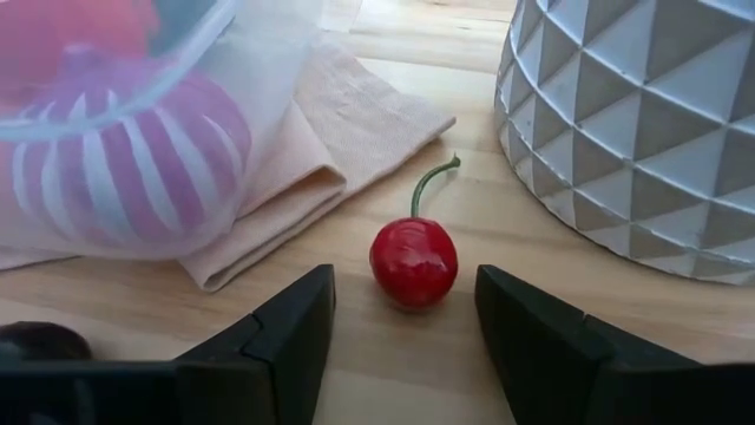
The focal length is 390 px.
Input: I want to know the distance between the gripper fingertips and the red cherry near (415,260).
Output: About 16 millimetres
